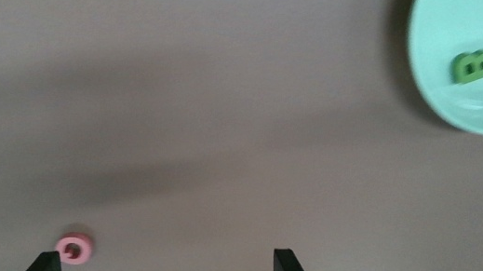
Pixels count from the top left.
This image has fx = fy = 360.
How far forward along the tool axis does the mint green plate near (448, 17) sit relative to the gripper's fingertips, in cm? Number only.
13.8
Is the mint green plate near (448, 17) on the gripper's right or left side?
right
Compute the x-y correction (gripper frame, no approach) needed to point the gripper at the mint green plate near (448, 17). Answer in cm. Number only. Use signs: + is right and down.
[22.0, -13.2]
